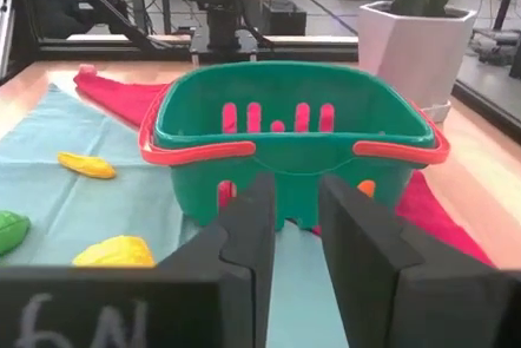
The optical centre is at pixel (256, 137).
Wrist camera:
1. What would the camera-frame (x right, y down, z forward) coordinates of the yellow toy lemon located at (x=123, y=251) be, in mm, if you shifted the origin to the gripper's fingertips?
(-95, 60, 132)
